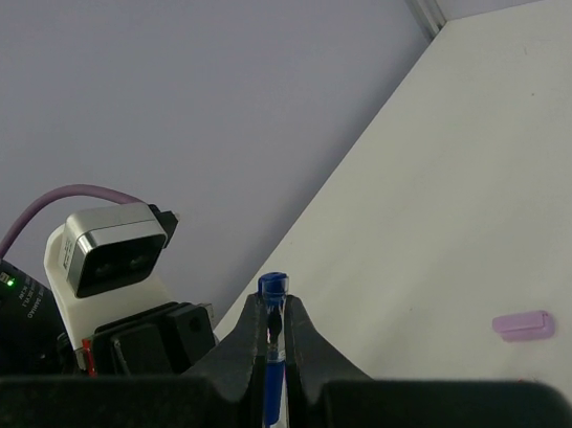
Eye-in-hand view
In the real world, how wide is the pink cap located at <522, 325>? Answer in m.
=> 0.023
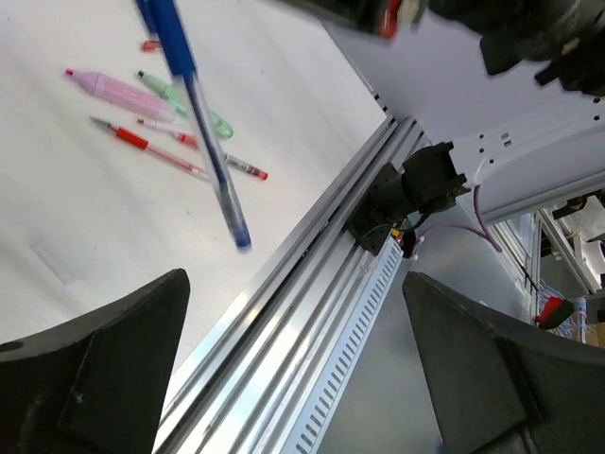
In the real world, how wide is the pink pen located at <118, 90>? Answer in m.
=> 0.024
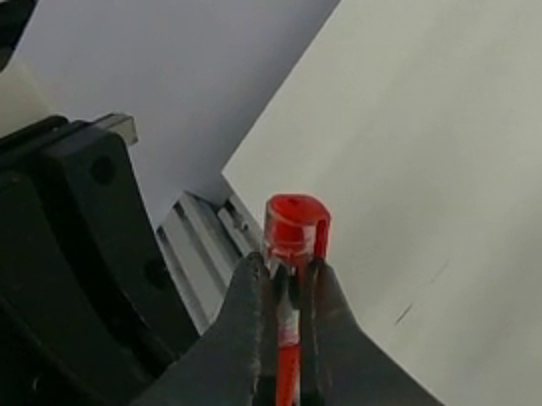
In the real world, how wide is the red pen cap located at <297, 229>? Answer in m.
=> 0.012
